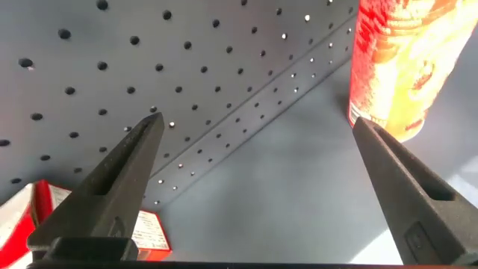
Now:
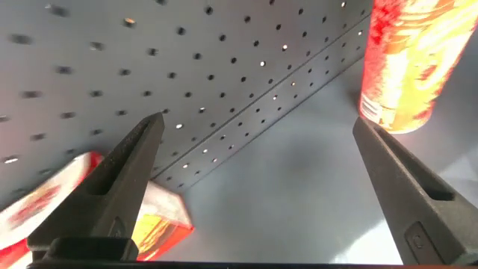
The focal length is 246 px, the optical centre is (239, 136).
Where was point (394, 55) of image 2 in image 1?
[383, 65]
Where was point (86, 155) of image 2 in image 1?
[36, 184]
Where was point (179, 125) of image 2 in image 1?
hidden
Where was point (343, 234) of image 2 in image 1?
[330, 257]
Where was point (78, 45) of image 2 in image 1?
[2, 64]
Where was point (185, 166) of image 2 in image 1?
[160, 183]
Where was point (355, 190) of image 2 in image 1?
[344, 207]
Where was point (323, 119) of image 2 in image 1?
[310, 127]
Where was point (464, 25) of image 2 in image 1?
[463, 29]
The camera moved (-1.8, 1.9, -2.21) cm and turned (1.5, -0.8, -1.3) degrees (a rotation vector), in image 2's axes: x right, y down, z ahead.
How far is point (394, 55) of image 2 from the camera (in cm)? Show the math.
In image 1: (383, 65)
Lens distortion: small
Corrected for the turn = (383, 65) rotated by (-1.5, 0.8, 1.3) degrees = (388, 75)
Disparity in y = 75 - 55 = 20 px
Pixels from centre = 75 - 136 = -61 px
Depth = (focal length · move down - pixels from centre · move ahead) / disparity = (246 · 1.9 - (-61) · (-2.21)) / 20 = (467.4 - 134.81) / 20 = 332.59 / 20 = 16.6 cm
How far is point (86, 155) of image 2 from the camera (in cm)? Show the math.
In image 1: (36, 184)
Lens distortion: small
Corrected for the turn = (36, 184) rotated by (-1.5, 0.8, 1.3) degrees = (40, 186)
Disparity in x = 40 - 86 = -46 px
Pixels from centre = 40 - 239 = -199 px
Depth = (focal length · move right - pixels from centre · move ahead) / disparity = (246 · (-1.8) - (-199) · (-2.21)) / (-46) = (-442.8 - 439.79) / (-46) = -882.59 / (-46) = 19.2 cm
